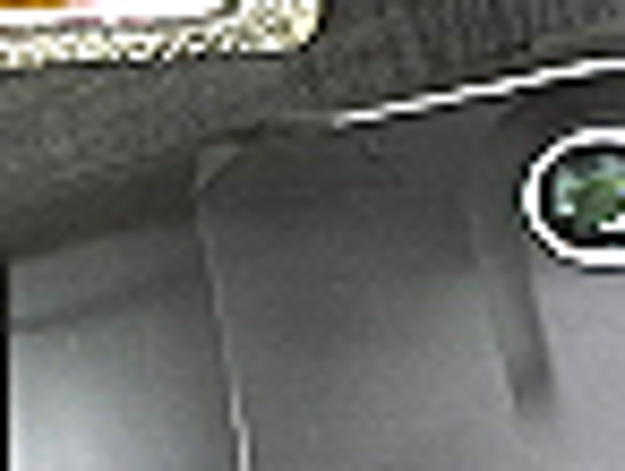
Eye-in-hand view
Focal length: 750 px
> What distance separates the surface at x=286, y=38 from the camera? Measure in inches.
23.7 inches
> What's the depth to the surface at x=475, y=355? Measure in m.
0.344 metres
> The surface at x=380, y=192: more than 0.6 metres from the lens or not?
nope
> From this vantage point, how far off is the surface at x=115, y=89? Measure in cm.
66.9 centimetres
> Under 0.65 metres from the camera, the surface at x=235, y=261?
yep
